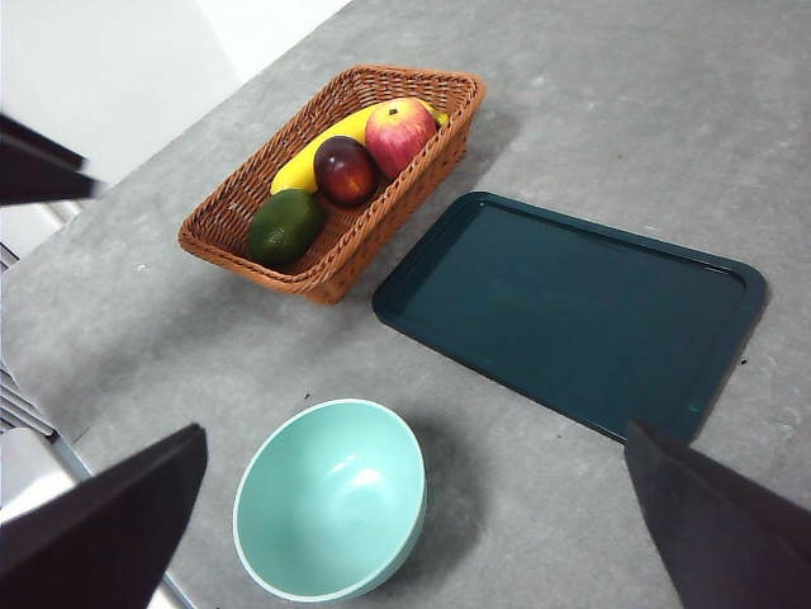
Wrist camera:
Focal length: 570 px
<question>position of the red apple wrt camera, x right, y down, z forward, units centimeters?</question>
<answer>-1.4, -15.5, 52.4</answer>
<question>Estimate the offset from the camera to the avocado in centimeters, expressed along x right, y down, z forward.</question>
<answer>-11.9, -6.9, 52.6</answer>
